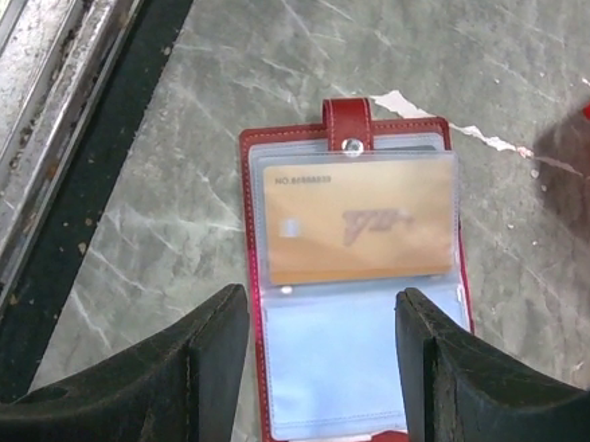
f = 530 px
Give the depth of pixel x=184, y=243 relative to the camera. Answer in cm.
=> roughly 25.7 cm
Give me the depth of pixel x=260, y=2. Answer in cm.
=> roughly 27.5 cm
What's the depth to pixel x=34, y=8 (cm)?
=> roughly 27.3 cm
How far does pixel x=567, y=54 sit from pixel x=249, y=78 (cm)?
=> roughly 16.8 cm
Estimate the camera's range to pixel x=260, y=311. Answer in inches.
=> roughly 9.6 in
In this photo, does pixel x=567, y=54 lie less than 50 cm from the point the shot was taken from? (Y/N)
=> Y
